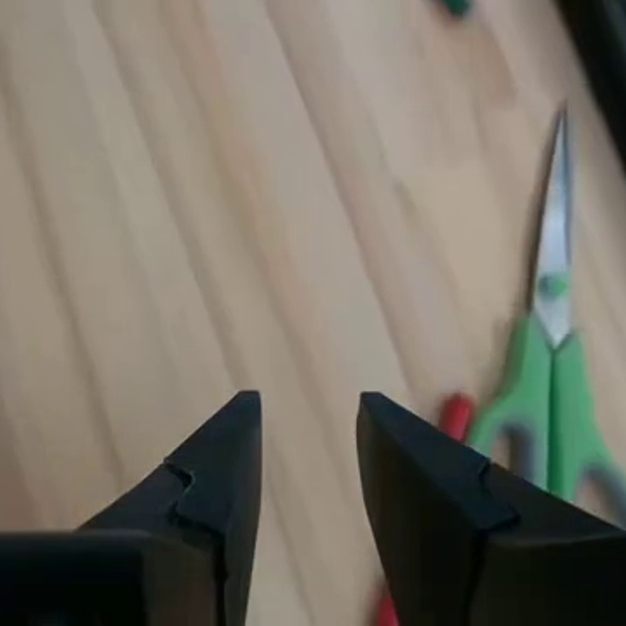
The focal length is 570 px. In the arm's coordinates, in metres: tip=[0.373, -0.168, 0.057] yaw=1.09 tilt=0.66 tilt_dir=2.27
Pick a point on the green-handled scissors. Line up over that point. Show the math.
Green-handled scissors: pixel (552, 376)
Where the gripper would land: (237, 429)
Error right in the image ~ 0.114 m
Error up in the image ~ 0.020 m
Image right, in the arm's axes = (cos(yaw), sin(yaw)) = (cos(1.09), sin(1.09)) = (0.462, 0.887)
Image up, in the arm's axes = (-sin(yaw), cos(yaw)) = (-0.887, 0.462)
Move = error right * image right + error up * image up = 0.114 * (0.462, 0.887) + 0.020 * (-0.887, 0.462) = (0.035, 0.110) m
Goal = tip + move = (0.373, -0.168) + (0.035, 0.110) = (0.408, -0.058) m
Length of the move = sqrt(0.035**2 + 0.110**2) = 0.115 m
Already lined up (within 0.02 m)? 0.115 >= 0.02, so no
